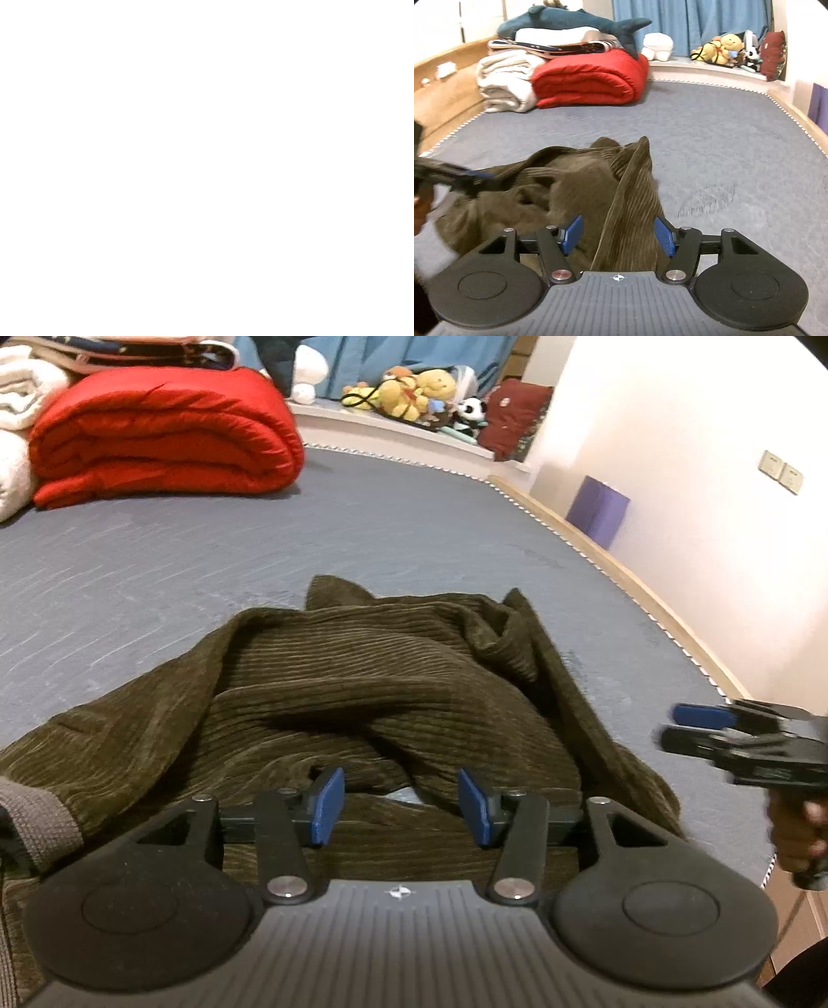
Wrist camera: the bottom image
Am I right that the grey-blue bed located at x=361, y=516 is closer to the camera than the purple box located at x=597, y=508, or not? Yep
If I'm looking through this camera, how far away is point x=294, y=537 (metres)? 0.595 metres
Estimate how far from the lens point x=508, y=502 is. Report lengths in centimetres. 132.9 centimetres
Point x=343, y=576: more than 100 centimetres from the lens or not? Nope
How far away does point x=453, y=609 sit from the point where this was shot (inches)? 15.3 inches
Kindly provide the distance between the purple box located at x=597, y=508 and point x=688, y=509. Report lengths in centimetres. 37.2 centimetres
